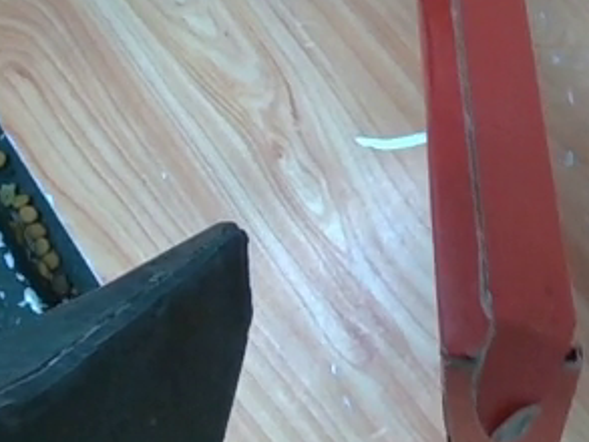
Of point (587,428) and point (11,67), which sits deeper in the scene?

Point (11,67).

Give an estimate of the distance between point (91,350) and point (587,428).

18.7 centimeters.

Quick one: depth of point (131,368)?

10.9 centimeters.

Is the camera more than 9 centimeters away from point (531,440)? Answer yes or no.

Yes.

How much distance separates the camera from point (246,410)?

28.6 centimeters.

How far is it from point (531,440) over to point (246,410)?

13.5 centimeters.

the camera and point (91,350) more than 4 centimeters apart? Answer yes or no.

Yes.

